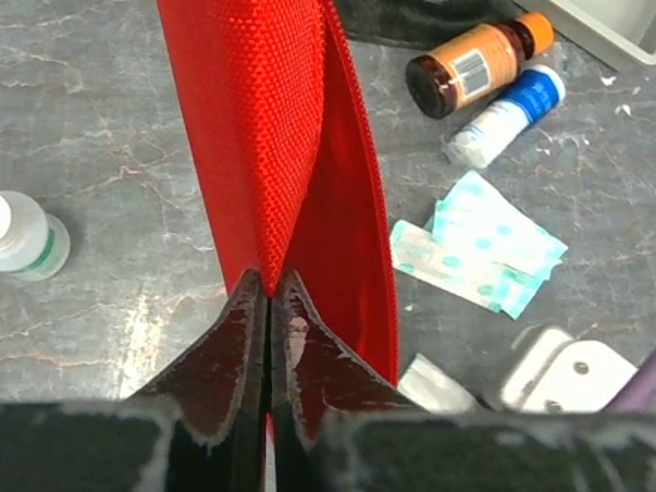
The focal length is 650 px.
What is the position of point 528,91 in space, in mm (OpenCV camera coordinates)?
(134, -104, 440)

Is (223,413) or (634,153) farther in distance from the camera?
(634,153)

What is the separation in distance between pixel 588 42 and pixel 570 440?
0.493 metres

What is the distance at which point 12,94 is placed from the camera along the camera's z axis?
0.418 m

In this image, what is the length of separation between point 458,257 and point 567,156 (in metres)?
0.114

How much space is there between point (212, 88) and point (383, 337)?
87 millimetres

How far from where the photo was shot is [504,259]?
448 mm

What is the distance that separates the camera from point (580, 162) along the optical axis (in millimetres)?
474

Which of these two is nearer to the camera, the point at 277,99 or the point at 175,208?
the point at 277,99

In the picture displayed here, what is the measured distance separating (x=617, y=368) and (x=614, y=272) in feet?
0.704

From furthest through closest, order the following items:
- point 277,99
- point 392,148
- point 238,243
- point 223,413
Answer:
point 392,148 > point 238,243 > point 277,99 > point 223,413

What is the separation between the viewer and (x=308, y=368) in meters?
0.090

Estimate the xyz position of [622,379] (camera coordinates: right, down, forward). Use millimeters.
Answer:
(117, 53, 272)

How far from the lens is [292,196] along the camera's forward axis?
118 millimetres

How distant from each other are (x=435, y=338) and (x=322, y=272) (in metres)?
0.288

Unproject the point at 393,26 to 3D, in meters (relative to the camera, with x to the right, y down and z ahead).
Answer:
(0.046, -0.158, 0.458)

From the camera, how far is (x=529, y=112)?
439 mm

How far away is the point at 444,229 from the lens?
0.444 meters

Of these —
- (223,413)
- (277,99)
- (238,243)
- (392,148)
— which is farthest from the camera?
(392,148)

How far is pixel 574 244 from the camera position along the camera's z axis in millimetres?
466

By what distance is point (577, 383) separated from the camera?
0.885ft

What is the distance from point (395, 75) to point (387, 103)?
0.022m

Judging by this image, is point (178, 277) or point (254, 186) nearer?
point (254, 186)
